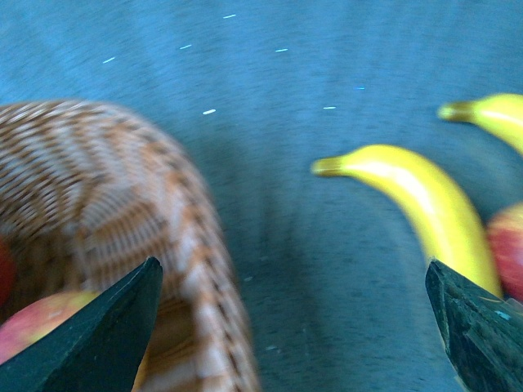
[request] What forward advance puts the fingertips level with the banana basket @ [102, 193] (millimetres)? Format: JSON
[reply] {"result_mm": 148}
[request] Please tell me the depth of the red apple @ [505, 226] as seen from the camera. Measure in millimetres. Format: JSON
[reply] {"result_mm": 217}
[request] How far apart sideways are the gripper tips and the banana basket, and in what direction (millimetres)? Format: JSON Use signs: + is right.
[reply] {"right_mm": -133}
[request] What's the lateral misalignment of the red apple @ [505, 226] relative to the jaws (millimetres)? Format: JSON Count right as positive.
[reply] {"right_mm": 156}
